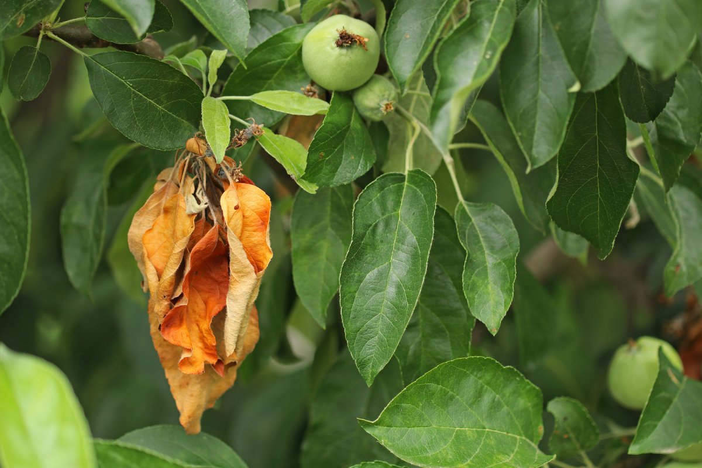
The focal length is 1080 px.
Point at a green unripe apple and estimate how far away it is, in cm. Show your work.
Position in the image: (341, 52)
Edge pixels: (305, 69), (378, 37)
Size in pixels = sqrt((378 - 305)^2 + (69 - 37)^2) = 80 px
Actual size ≈ 3.1 cm
Distance = focal length * actual size / size in pixels = 1080 * 3.1 / 80 = 41.9 cm
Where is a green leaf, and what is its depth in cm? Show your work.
Position in the image: (386, 266)
Edge pixels: (362, 377), (409, 171)
Size in pixels = sqrt((409 - 362)^2 + (377 - 171)^2) = 211 px
Actual size ≈ 8.0 cm
Distance = focal length * actual size / size in pixels = 1080 * 8.0 / 211 = 40.9 cm
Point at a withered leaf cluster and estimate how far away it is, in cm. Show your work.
Position in the image: (202, 273)
Edge pixels: (196, 433), (204, 143)
Size in pixels = sqrt((204 - 196)^2 + (433 - 143)^2) = 290 px
Actual size ≈ 10.8 cm
Distance = focal length * actual size / size in pixels = 1080 * 10.8 / 290 = 40.2 cm
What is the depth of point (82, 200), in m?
0.562
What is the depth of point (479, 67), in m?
0.358
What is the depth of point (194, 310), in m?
0.405
